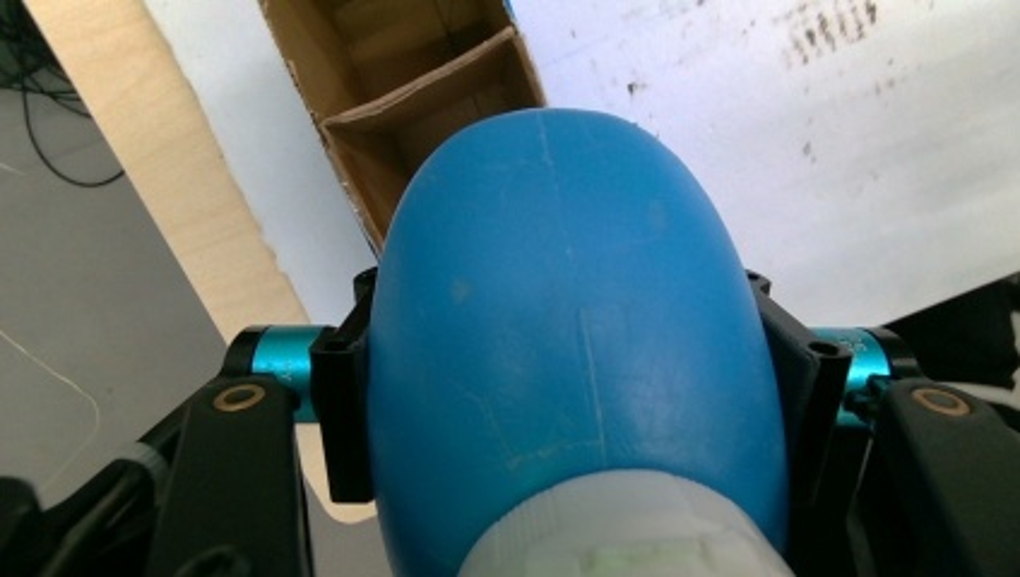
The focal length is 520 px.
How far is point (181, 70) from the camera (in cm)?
39.1
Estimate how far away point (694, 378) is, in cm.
7.0
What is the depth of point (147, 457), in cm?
6.9
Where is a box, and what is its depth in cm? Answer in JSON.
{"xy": [410, 66], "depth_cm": 38.2}
